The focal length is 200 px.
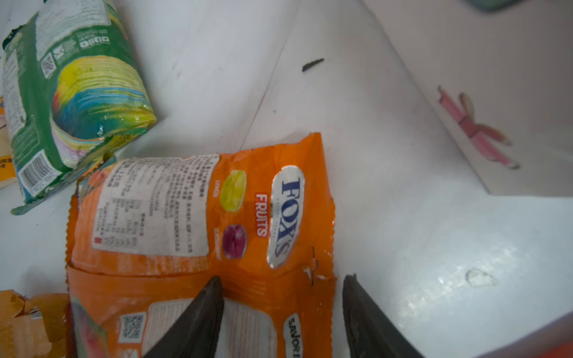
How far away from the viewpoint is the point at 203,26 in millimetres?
138

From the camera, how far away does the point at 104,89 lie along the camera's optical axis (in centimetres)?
12.3

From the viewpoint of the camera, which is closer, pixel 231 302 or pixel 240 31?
pixel 231 302

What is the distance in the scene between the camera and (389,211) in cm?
10.0

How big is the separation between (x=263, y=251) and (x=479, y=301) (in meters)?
0.097

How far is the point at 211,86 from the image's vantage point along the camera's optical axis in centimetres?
13.3

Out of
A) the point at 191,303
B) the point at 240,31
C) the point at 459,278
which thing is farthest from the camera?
the point at 240,31

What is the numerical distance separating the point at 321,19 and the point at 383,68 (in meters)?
0.045

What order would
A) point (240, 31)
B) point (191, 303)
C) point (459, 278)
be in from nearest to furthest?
point (191, 303)
point (459, 278)
point (240, 31)

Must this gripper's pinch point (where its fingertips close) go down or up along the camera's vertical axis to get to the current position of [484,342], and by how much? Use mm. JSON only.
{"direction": "down", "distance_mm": 17}

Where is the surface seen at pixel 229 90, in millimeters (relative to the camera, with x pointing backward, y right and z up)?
(-129, -35, 50)

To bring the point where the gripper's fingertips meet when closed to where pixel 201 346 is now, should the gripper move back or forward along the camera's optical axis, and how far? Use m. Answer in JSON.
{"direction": "back", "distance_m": 0.035}

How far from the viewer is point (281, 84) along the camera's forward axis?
0.119m

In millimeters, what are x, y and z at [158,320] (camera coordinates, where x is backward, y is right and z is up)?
(-83, -52, -56)

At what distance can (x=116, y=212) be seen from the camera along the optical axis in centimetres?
9.1

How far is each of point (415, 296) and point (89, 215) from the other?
0.157 metres

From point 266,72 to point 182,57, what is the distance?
0.066 meters

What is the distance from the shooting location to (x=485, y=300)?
0.087 metres

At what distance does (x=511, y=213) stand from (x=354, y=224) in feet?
0.213

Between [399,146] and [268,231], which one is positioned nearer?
[268,231]

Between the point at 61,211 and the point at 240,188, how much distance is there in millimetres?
186

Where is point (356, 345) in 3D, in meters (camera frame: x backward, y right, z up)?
(-0.061, 0.022, -0.049)

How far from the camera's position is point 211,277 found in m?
0.081

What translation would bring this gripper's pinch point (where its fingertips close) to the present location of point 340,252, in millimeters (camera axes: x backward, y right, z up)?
(-11, 30, 12)

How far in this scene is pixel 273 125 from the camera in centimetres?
11.9

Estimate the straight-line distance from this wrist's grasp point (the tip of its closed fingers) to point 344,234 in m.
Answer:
0.041
